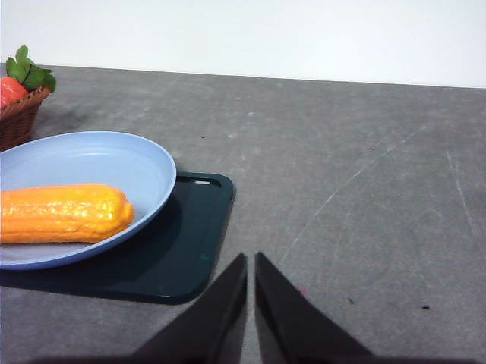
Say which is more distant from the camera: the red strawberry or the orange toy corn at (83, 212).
the red strawberry
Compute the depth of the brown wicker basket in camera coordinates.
0.398 m
